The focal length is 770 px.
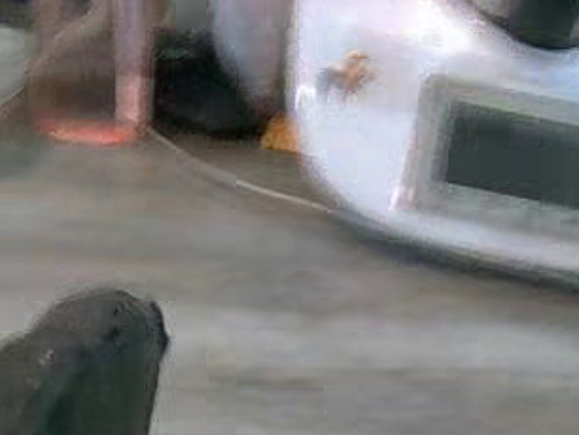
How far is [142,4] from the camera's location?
52.7cm

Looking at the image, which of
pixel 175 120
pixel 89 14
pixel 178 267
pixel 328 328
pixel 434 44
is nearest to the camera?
pixel 328 328

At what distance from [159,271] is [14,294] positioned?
0.229 feet

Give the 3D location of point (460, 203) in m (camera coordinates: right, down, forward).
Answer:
(0.096, -0.008, 0.421)

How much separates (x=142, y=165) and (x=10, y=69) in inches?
3.74

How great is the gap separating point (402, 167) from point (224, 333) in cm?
15.3

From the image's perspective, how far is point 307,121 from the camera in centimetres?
44.1

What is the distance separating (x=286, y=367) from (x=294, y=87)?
0.190 metres

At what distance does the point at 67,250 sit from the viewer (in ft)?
1.270

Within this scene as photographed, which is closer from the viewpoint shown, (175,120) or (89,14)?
(89,14)

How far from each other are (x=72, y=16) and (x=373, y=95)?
8.15 inches

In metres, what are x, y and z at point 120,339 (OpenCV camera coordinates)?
(-0.018, 0.014, 0.085)

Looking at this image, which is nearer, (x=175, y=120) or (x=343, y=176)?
(x=343, y=176)

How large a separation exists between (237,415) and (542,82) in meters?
0.281

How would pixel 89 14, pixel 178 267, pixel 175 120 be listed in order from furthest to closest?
pixel 175 120
pixel 89 14
pixel 178 267

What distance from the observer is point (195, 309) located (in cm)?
35.2

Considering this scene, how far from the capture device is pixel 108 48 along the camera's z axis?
0.527 metres

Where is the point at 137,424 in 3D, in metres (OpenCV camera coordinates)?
(-0.018, 0.025, 0.091)

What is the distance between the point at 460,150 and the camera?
1.417ft

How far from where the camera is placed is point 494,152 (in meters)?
0.431

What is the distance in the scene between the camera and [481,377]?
0.332 m

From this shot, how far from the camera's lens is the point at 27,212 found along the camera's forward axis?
422 millimetres

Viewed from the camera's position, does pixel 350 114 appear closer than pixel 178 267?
No
